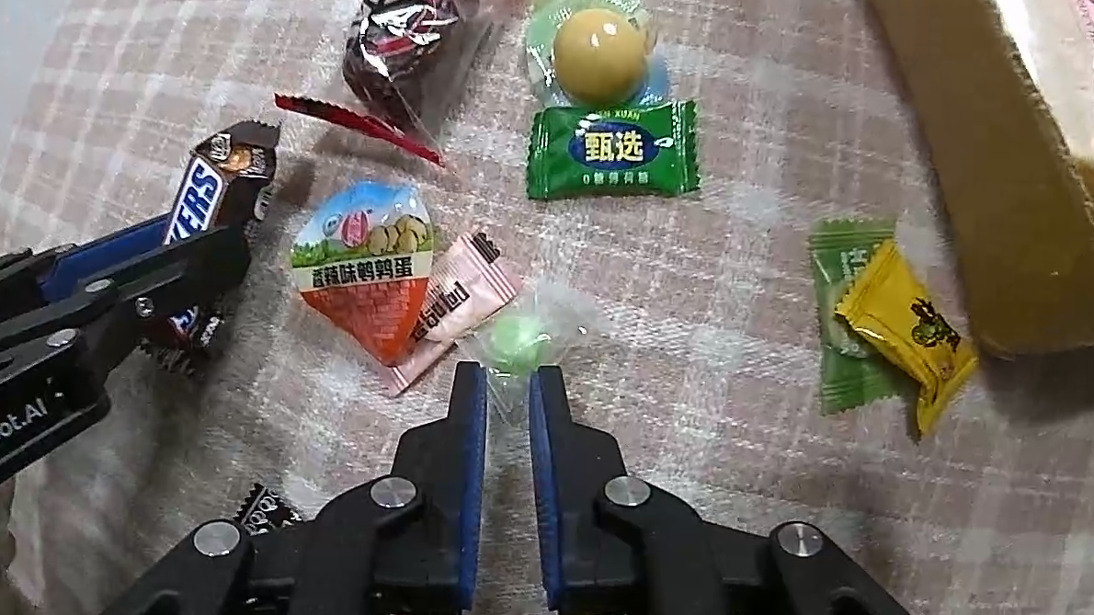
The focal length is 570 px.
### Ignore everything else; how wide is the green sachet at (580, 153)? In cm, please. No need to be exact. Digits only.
2

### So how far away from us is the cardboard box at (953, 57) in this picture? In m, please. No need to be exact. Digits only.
0.09

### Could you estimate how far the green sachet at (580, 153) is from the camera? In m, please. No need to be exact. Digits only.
0.15

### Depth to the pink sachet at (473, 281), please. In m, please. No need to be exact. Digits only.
0.15

